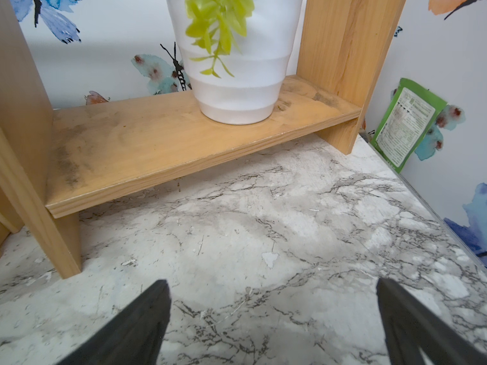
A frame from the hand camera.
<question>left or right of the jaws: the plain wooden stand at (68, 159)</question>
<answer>left</answer>
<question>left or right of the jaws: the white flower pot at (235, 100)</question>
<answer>left</answer>
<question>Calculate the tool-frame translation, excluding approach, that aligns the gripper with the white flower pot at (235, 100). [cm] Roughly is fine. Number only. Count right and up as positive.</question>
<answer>(-3, 5)</answer>
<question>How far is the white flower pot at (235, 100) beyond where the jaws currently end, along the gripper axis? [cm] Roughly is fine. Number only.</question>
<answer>16</answer>
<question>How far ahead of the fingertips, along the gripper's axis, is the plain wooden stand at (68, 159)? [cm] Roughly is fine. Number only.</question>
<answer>10</answer>
